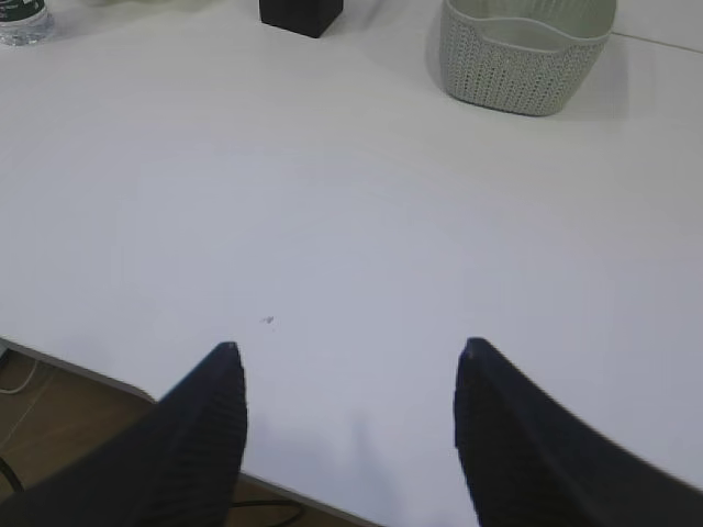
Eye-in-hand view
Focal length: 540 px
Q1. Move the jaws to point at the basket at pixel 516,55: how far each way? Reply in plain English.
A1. Move 0.155 metres to the right and 0.026 metres up.

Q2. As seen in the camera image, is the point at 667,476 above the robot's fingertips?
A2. No.

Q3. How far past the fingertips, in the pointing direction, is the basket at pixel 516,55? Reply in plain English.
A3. It's 0.396 metres.

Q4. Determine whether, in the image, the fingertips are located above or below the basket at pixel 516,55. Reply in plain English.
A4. In the image, the fingertips are below the basket at pixel 516,55.

